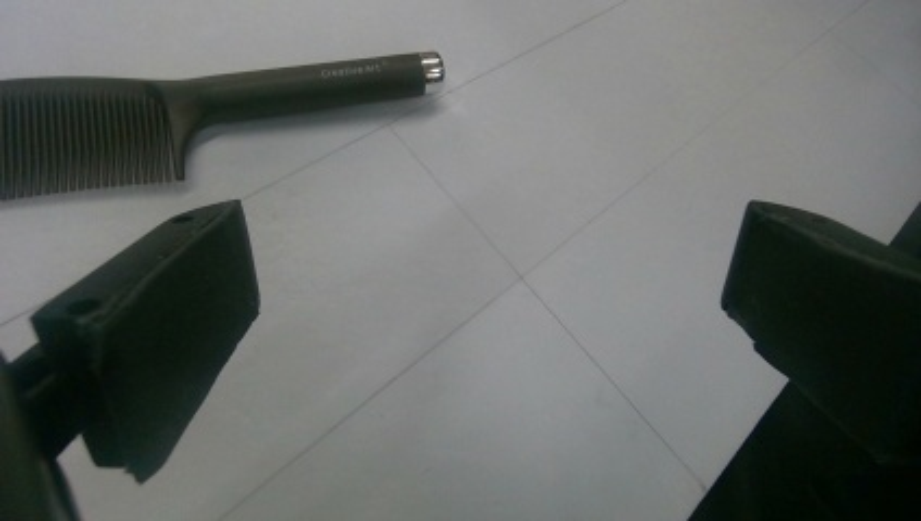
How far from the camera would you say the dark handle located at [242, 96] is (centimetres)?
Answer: Roughly 19.1 cm from the viewpoint.
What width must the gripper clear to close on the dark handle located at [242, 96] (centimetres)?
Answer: Roughly 1.8 cm.
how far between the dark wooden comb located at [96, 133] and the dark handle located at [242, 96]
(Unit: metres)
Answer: roughly 0.055 m
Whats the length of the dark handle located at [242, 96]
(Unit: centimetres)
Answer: I'd guess 10.3 cm.
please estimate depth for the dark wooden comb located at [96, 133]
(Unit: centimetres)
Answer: Looks like 17.8 cm.
